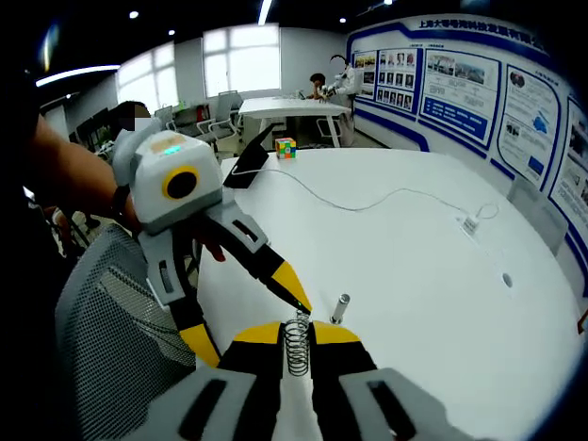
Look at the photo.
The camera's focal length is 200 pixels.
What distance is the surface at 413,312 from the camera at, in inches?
8.8 in, roughly.

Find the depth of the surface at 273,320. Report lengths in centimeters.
Around 22.9 cm.

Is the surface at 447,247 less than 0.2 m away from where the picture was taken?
no

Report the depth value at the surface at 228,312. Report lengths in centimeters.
23.7 cm.

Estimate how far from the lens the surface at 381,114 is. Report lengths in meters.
2.963 m.

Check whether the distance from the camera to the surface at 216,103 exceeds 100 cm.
yes

